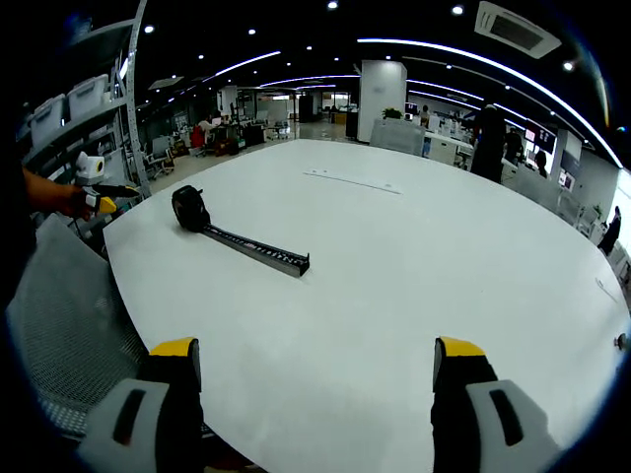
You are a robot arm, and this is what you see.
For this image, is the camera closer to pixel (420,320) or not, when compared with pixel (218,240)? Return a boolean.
True
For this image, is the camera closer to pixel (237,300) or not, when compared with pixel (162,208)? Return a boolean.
True
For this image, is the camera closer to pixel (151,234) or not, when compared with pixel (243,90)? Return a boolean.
True
